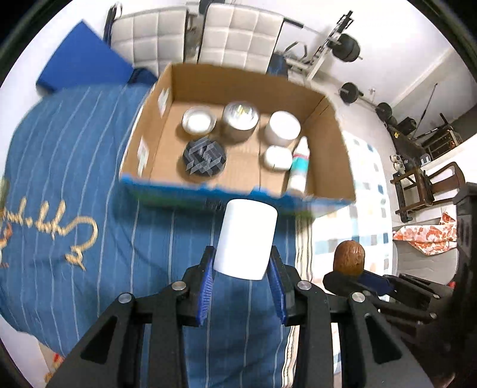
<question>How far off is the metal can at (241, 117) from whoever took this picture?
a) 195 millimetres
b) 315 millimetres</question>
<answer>b</answer>
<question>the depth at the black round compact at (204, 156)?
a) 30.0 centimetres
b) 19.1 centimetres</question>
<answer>a</answer>
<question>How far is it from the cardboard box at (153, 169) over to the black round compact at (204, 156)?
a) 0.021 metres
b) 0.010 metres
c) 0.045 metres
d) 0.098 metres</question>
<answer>d</answer>
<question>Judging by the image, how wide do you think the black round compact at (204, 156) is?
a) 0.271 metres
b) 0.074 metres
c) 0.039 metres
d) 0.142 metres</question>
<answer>b</answer>
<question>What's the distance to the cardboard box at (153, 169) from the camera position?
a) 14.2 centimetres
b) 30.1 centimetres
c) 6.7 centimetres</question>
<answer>b</answer>
